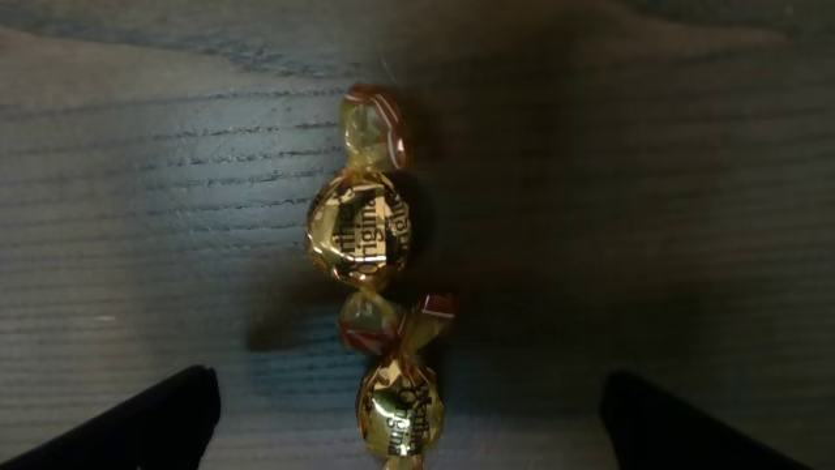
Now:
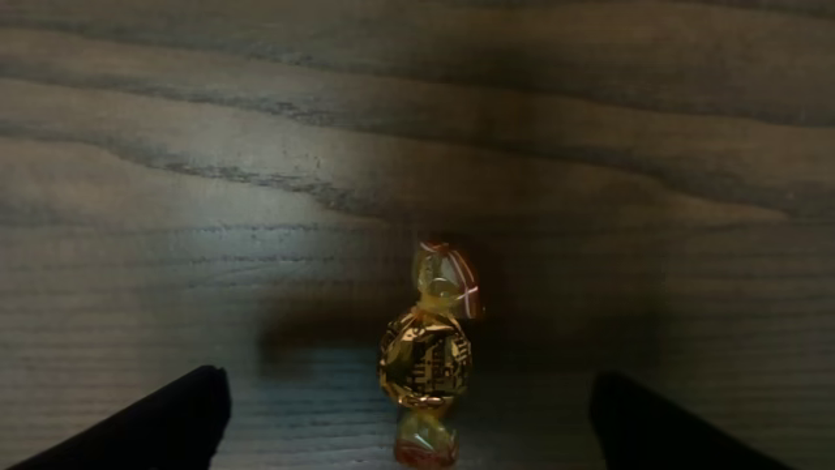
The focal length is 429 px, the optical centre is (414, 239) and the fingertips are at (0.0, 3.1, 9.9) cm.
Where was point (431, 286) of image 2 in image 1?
[357, 142]
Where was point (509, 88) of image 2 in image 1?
out of view
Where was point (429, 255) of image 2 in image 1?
[355, 106]
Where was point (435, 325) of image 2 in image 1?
[364, 184]
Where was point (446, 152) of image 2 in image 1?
out of view
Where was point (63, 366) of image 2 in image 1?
out of view
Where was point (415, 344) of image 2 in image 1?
[341, 205]
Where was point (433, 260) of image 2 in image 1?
[359, 111]
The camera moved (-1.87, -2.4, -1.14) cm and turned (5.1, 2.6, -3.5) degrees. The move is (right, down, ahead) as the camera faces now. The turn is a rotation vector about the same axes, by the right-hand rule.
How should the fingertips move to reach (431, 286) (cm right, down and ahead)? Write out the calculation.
Same point in image 1: (357, 142)
Lens distortion: small
Without the rotation = (357, 142) rotated by (-5.1, -2.6, 3.5) degrees = (343, 177)
Shift in y = 177 - 286 = -109 px
Pixels from centre = 177 - 239 = -62 px
Depth = (focal length * move down - pixels from centre * move ahead) / shift = (429 * (-2.4) - (-62) * (-1.14)) / (-109) = (-1029.6 - 70.68) / (-109) = -1100.28 / (-109) = 10.1 cm
Right of the camera = (x - centre x) * depth / focal length = (431 - 414) * 10.1 / 429 = 0.4 cm
Down from the camera = (y - centre y) * depth / focal length = (286 - 239) * 10.1 / 429 = 1.1 cm
Offset = (right, down, depth) - fingertips = (0.4, 1.1, 10.1) - (0.0, 3.1, 9.9) = (0.4, -2.0, 0.2) cm
Is that point where the fingertips would close? maybe
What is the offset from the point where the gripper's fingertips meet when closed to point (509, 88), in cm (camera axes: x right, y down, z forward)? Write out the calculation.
Same point in image 1: out of view, so can't triangulate
Estimated depth: about 10.3 cm
Right of the camera = (x - centre x) * depth / focal length = (509 - 414) * 10.3 / 429 = 2.3 cm
Down from the camera = (y - centre y) * depth / focal length = (88 - 239) * 10.3 / 429 = -3.6 cm
Offset = (right, down, depth) - fingertips = (2.3, -3.6, 10.3) - (0.0, 3.1, 9.9) = (2.3, -6.7, 0.4) cm
Is that point where the fingertips would close? no
